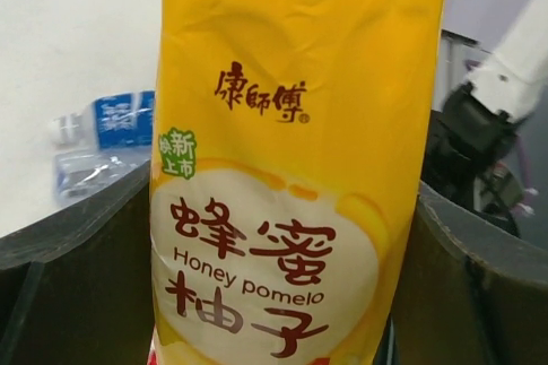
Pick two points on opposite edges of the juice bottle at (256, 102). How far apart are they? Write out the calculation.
Actual size ≈ 4.8 cm
Edges: (157, 98), (428, 111)
Size in pixels = √((428 − 157)² + (111 − 98)²) = 271 px
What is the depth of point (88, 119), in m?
0.534
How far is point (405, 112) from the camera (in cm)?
8.4
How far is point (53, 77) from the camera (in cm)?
60.8
